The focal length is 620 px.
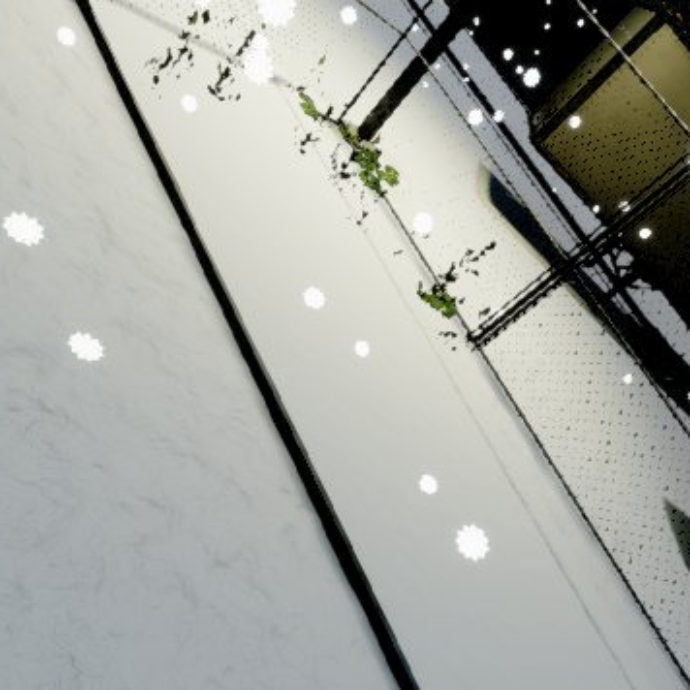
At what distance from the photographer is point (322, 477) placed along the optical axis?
409 cm

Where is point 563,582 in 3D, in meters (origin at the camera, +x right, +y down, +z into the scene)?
(1.96, 2.14, 5.29)

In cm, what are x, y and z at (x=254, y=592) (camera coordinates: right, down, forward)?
(-51, 140, 333)

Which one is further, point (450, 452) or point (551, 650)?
point (450, 452)

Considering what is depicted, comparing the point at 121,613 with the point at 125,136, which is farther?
the point at 125,136

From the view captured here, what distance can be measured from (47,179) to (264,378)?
6.54 feet

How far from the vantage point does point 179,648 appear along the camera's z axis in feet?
9.38

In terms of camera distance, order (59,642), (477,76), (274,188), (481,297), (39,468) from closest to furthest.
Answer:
(59,642), (39,468), (274,188), (481,297), (477,76)

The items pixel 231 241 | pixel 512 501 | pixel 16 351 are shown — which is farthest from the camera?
pixel 512 501

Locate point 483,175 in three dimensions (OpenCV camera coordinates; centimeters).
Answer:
(309, -365, 1445)

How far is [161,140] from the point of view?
551cm

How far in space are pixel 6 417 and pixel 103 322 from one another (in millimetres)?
989

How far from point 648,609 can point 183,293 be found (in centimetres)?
583

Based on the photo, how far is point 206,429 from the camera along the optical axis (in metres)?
3.90

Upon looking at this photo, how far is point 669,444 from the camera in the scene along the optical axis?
1144cm

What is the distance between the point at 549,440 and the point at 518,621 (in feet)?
10.9

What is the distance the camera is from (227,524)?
3.52m

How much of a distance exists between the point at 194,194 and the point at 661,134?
964 centimetres

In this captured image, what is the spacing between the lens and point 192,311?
4.59 meters

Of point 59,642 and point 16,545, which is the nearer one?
point 59,642

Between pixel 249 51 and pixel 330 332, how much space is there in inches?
184

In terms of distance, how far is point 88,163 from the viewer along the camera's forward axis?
4877mm

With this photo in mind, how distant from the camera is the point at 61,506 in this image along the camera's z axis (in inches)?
116
